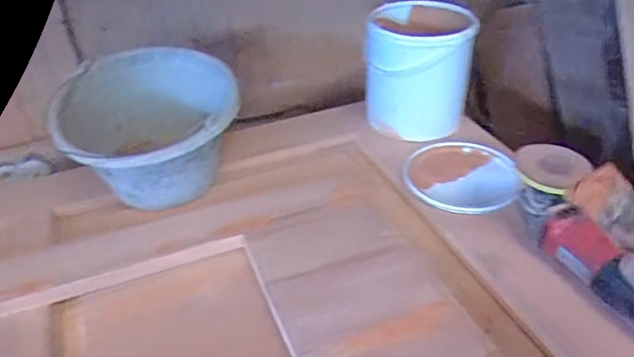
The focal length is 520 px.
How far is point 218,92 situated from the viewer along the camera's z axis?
0.865 metres

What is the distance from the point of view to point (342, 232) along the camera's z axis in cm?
71.9

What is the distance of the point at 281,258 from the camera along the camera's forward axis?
0.680 meters

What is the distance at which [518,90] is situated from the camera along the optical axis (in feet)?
4.396

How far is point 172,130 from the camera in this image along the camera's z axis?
0.912 metres

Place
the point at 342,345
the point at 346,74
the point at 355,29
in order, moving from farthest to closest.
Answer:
the point at 346,74, the point at 355,29, the point at 342,345

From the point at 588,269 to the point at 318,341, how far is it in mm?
337

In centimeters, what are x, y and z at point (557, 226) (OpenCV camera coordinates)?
(29.7, 5.9, 64.9)

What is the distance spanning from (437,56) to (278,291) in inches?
18.25

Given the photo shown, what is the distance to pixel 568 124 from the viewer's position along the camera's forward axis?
1.468m

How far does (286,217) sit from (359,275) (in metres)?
0.157

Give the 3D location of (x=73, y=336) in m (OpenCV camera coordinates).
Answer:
(-0.291, 0.189, 0.626)

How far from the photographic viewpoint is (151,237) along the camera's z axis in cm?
71.4

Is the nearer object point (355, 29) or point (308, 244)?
point (308, 244)

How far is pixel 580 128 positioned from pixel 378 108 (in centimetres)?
84.3

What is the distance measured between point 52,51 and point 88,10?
107mm

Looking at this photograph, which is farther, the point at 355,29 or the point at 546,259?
the point at 355,29

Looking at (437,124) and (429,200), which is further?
(437,124)

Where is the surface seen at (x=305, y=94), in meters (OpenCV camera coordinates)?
(-0.031, -0.237, 1.477)

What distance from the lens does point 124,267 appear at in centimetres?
68.3

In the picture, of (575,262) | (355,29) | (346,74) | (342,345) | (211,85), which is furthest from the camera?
(346,74)

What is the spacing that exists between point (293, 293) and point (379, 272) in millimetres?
110

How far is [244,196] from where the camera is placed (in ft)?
2.577
